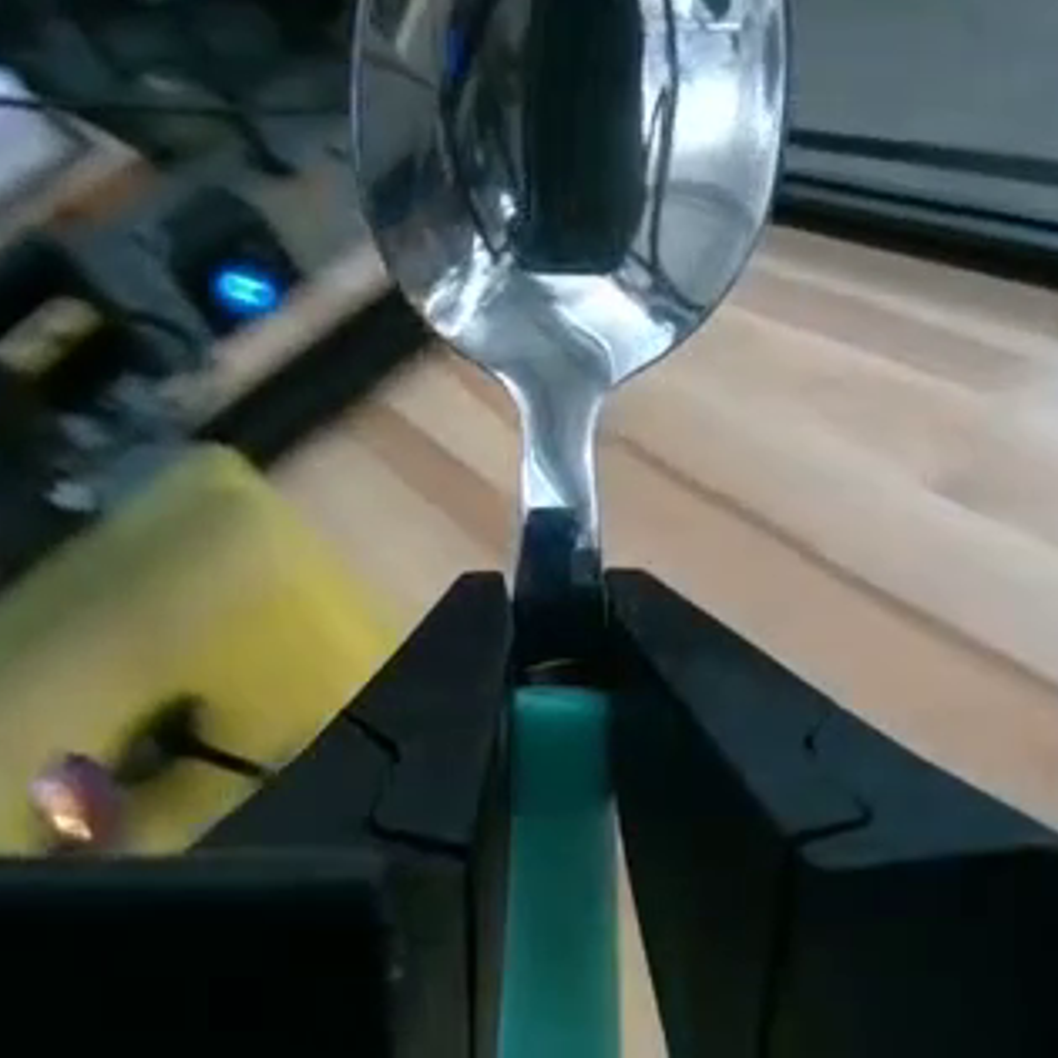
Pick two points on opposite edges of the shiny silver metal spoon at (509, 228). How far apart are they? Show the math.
Physical span ≈ 3.8 cm
Opposite edges: (371, 228), (764, 228)
Span in pixels = 764 − 371 = 393 px
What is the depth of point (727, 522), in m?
0.378
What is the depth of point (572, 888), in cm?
8.9
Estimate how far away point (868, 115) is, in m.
2.458
